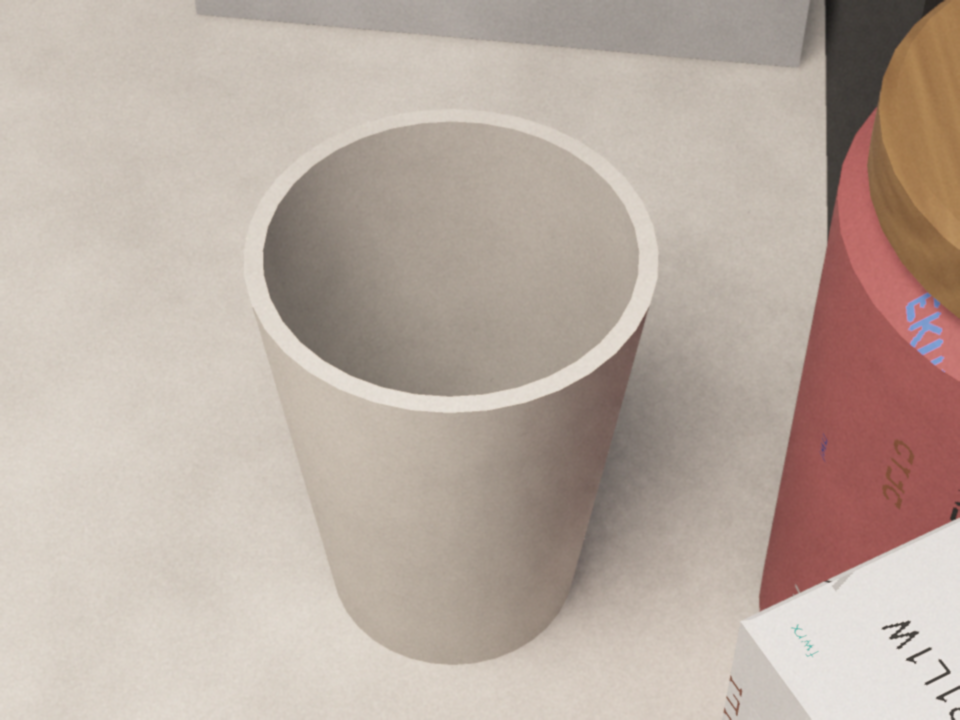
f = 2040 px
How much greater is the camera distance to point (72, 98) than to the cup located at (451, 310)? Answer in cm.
10.0 cm
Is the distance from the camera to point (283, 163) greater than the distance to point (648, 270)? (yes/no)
yes
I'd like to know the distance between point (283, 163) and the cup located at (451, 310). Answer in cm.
10.2 cm
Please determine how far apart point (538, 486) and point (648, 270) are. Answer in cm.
3.9 cm
